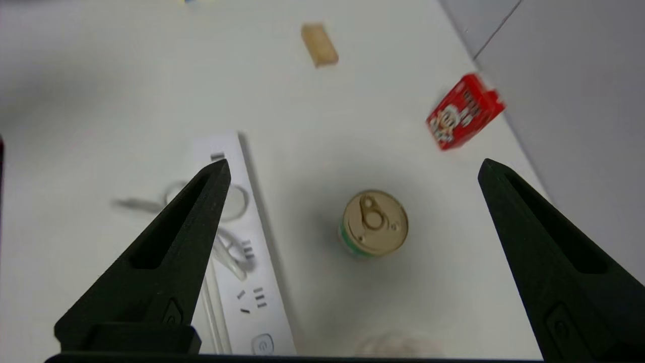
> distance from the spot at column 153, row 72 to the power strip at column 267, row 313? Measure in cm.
about 30.3 cm
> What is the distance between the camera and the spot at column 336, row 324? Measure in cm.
about 30.9 cm
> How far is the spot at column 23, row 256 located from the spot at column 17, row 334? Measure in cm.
about 6.2 cm
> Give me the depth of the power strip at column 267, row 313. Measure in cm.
about 26.9 cm
